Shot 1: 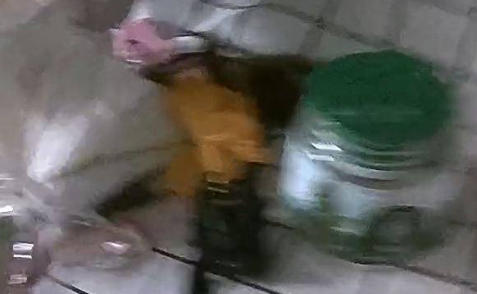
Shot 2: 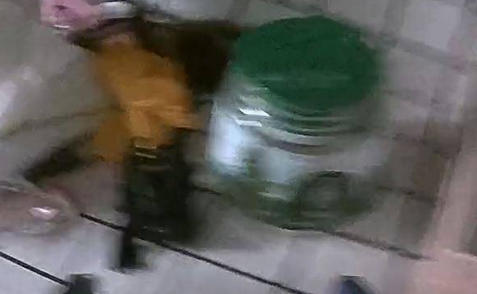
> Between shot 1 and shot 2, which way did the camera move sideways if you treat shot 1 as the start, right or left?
right
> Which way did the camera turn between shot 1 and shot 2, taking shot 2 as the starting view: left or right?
left
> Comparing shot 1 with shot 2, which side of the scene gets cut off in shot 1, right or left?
right
